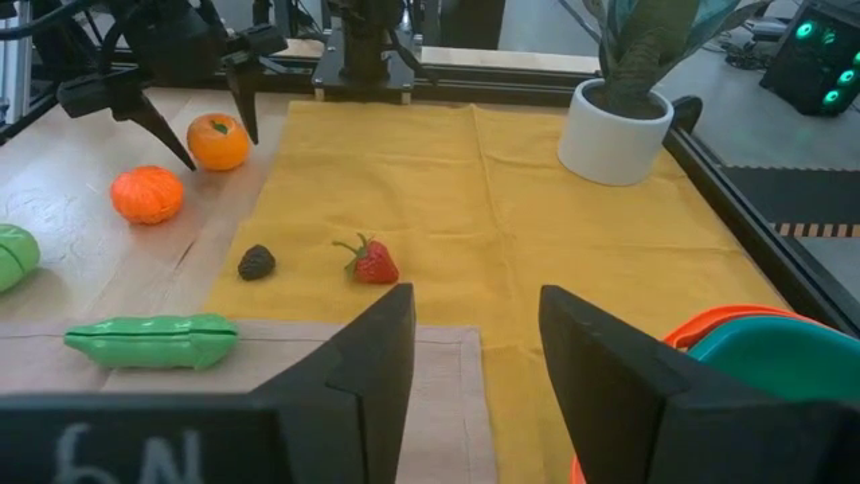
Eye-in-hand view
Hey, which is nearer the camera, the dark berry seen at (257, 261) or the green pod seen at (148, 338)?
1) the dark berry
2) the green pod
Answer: 2
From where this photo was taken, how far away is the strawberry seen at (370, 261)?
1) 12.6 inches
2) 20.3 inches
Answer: 1
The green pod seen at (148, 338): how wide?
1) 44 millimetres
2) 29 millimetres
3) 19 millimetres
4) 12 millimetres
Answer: 2
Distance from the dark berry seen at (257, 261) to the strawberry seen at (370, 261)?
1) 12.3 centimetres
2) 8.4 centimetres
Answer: 2
